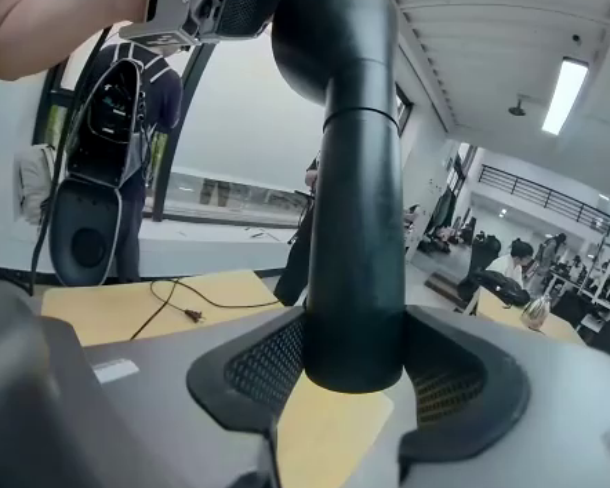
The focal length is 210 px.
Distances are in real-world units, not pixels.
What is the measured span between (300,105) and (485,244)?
97.71 inches

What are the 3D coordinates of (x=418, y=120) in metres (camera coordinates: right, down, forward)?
(1.569, -1.745, 2.317)

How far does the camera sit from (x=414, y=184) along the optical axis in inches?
95.62

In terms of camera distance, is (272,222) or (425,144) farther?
(425,144)

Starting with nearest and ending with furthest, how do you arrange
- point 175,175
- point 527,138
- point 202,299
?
point 202,299 < point 175,175 < point 527,138

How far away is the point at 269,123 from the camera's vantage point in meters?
1.619

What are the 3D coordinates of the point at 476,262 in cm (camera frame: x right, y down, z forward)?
(187.7, 28.5, 184.6)

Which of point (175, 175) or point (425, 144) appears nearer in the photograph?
point (175, 175)

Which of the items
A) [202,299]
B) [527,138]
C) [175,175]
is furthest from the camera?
[527,138]

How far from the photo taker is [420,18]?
1028 millimetres

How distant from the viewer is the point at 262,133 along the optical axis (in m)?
1.641

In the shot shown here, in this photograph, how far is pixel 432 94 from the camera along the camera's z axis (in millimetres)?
1980

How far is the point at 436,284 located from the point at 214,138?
3.419 meters

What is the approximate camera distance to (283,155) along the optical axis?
186.9 cm

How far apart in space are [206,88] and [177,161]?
561mm

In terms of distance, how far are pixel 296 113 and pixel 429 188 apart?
1987mm

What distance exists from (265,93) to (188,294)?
1593mm

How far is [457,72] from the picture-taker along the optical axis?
4.833ft

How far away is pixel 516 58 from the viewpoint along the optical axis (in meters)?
0.770

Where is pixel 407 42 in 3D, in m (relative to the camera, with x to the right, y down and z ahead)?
(0.922, -1.997, 1.295)

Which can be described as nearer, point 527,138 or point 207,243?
point 207,243

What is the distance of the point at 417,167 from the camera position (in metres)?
2.390

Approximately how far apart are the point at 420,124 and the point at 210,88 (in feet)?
8.580
